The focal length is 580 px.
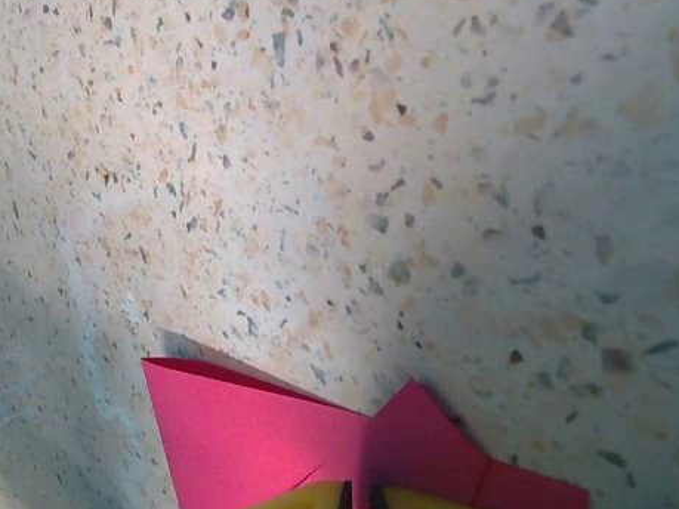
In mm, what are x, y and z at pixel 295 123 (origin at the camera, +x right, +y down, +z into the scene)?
(-6, -19, 85)

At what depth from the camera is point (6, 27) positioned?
0.477 ft

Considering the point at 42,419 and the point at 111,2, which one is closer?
the point at 111,2

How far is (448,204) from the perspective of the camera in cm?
7.0

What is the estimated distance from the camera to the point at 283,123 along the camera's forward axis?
3.40 inches

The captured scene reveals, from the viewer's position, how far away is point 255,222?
0.096 meters

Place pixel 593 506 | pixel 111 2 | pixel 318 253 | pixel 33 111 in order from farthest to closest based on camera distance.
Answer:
pixel 33 111 > pixel 111 2 > pixel 318 253 > pixel 593 506

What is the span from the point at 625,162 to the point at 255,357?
0.235 ft

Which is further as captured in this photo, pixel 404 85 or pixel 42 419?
pixel 42 419

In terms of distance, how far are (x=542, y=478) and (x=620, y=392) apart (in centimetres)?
1.6

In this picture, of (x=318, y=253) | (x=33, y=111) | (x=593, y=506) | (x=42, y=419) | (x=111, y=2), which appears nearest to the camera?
(x=593, y=506)

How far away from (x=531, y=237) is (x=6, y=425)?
0.258m

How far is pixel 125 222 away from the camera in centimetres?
12.7

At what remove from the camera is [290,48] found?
0.082 meters

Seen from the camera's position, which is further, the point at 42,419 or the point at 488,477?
the point at 42,419

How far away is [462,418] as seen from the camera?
0.248 ft

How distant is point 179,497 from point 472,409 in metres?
0.086

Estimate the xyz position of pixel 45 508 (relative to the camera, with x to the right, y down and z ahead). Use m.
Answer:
(-0.124, 0.107, 0.239)

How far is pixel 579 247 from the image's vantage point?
60mm

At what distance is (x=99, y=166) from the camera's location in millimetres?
129

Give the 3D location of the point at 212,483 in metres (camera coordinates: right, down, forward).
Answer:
(-0.027, 0.048, 0.120)

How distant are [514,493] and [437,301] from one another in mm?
27

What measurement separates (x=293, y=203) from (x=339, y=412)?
0.110 ft
